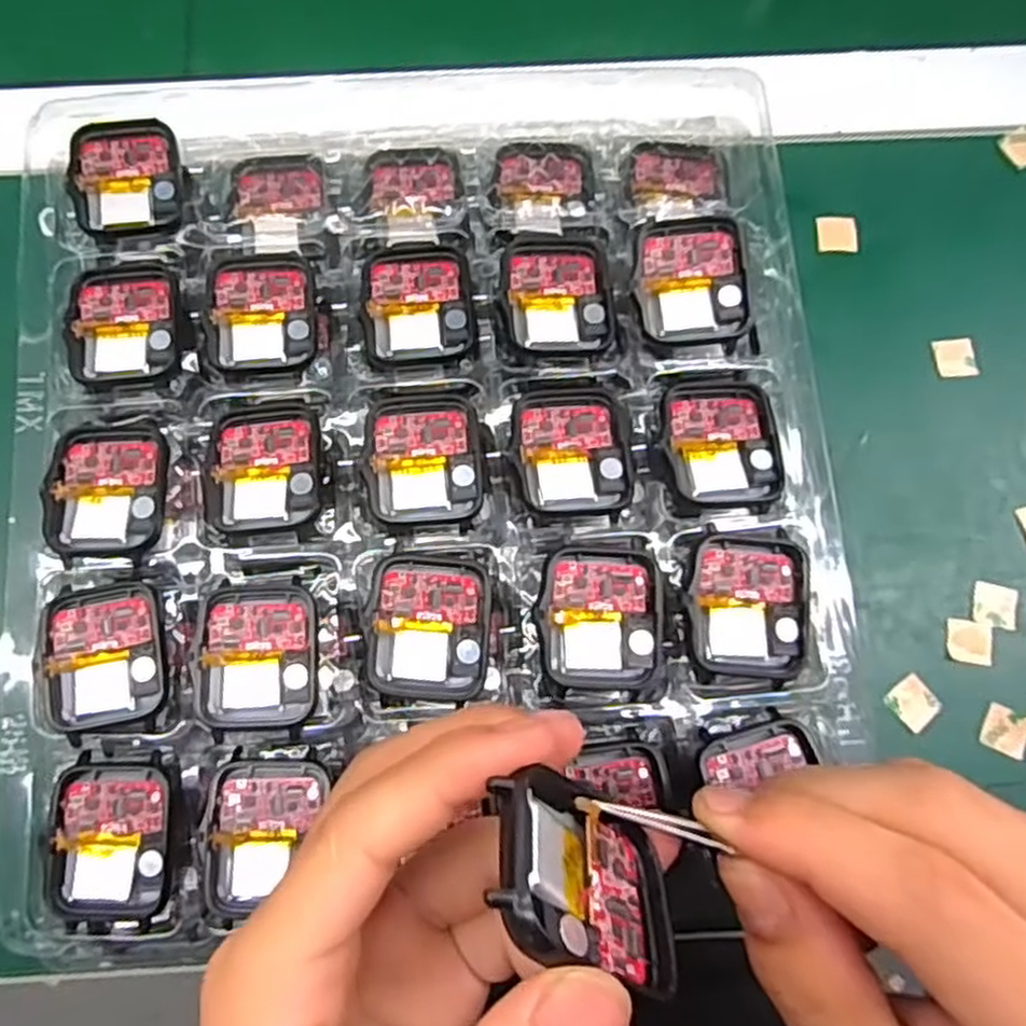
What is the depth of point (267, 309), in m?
0.272
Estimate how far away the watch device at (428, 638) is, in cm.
24.5
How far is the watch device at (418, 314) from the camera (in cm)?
27.5
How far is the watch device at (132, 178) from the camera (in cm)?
28.5
